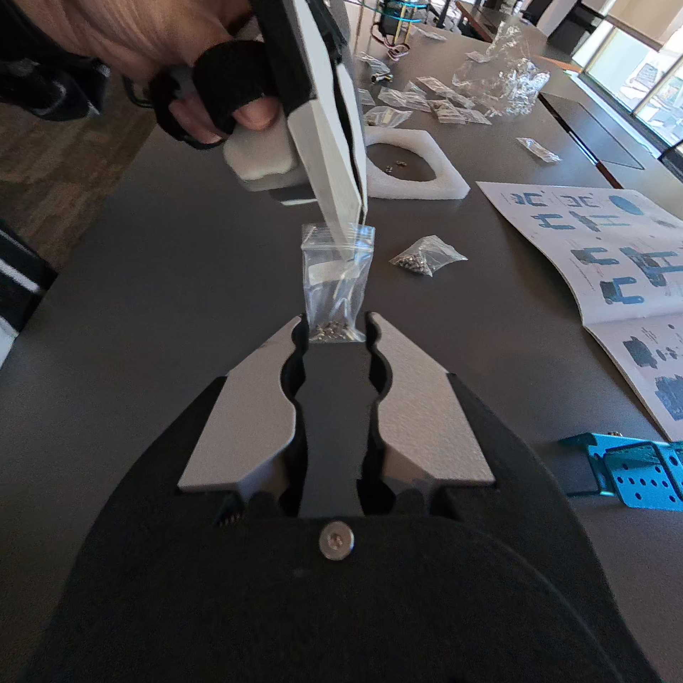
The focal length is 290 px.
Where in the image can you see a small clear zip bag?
[337,281]

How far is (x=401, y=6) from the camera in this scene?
0.47m

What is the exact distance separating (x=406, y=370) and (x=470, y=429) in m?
0.03

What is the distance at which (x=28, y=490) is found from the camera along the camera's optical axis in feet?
0.40

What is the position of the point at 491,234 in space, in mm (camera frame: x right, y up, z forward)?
(152, 108, 290)

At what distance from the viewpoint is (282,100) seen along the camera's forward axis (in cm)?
11.5

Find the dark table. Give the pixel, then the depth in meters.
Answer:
[185, 296], 0.186 meters

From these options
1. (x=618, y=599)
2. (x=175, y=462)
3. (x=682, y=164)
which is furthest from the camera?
(x=682, y=164)

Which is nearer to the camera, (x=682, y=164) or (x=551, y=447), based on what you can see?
(x=551, y=447)

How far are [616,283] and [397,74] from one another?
0.47 metres

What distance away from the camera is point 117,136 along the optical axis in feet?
6.33

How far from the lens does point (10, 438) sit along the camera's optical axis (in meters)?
0.13

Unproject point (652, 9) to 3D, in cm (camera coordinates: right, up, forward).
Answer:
(322.8, 344.6, 297.4)

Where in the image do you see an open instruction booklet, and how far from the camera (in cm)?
(591, 257), 28.0 cm

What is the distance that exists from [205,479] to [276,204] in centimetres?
24.0

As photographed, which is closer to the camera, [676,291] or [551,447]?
[551,447]

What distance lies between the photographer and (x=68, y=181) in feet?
5.37

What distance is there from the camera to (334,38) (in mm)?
142

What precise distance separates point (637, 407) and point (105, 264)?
0.39 metres

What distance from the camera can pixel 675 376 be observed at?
0.23 meters
